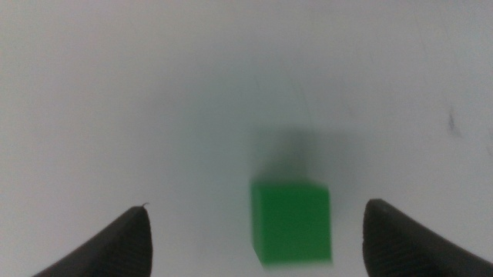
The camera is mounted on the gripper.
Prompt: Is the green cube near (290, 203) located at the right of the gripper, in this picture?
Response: yes

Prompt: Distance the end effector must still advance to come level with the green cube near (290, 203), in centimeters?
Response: Approximately 10.4 centimeters.

